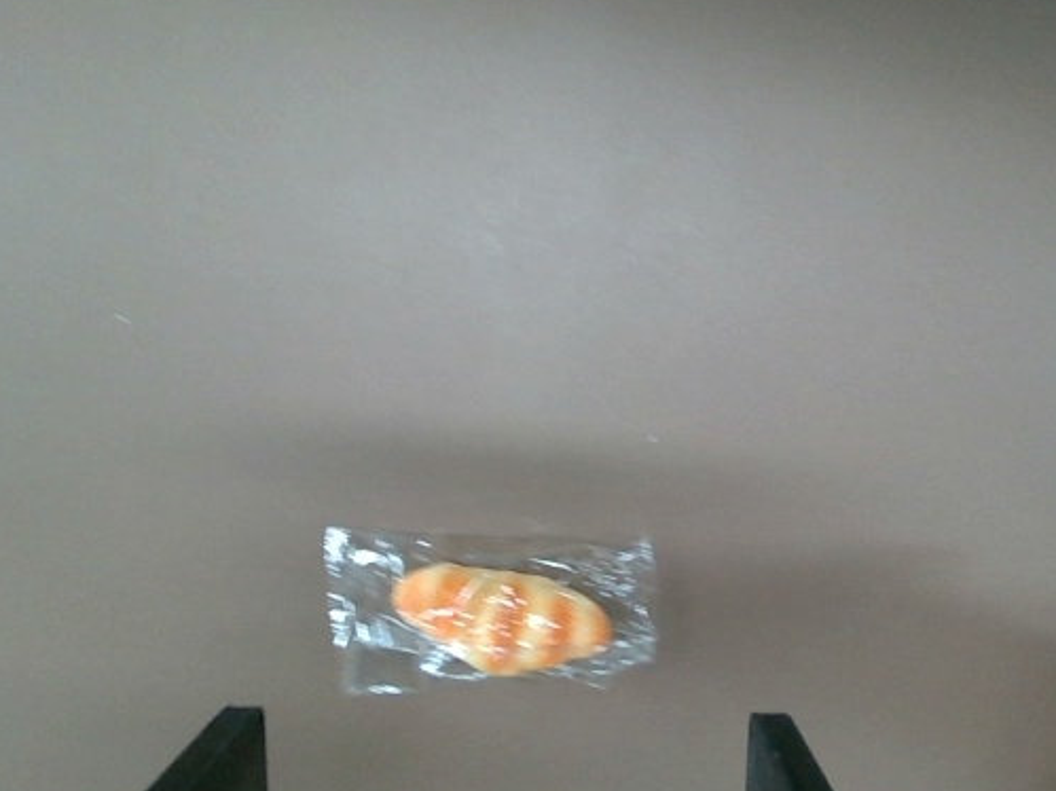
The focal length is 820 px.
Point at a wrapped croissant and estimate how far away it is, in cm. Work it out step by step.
Location: (496, 614)
Edges: (394, 610), (612, 635)
Apparent size = sqrt((612 - 394)^2 + (635 - 610)^2) = 219 px
Real size ≈ 13.7 cm
Distance = focal length * real size / apparent size = 820 * 13.7 / 219 = 51.3 cm
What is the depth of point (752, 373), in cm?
51.8
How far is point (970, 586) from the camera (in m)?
0.538
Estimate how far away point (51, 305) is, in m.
0.500
